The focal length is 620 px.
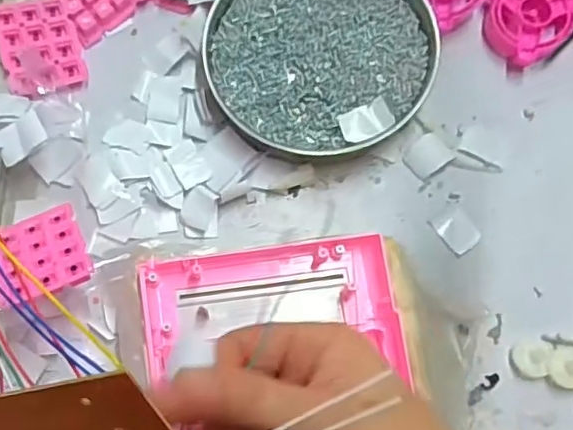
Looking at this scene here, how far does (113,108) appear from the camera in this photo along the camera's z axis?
398mm

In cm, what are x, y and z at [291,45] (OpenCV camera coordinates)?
(-0.2, -10.3, 42.1)

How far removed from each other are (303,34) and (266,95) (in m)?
0.046

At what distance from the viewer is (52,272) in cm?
29.6

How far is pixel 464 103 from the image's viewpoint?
42.8 cm

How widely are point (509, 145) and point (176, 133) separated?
203 mm

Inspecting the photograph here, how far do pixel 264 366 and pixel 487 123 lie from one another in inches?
9.80

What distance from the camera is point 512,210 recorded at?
40.9 centimetres

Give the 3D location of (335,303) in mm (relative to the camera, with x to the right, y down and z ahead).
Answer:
(24, 50, 345)

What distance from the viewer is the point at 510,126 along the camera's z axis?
427 millimetres

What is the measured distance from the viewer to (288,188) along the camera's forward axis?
396 mm

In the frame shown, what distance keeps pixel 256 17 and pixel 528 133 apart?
0.595ft

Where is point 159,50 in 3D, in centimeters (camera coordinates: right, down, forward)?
(-8.5, -10.4, 41.4)

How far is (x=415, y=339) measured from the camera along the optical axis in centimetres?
33.6

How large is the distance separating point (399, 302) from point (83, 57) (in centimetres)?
24.9

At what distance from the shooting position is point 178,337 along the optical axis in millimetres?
328

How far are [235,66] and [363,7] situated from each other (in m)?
0.086

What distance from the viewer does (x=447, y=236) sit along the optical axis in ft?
1.305
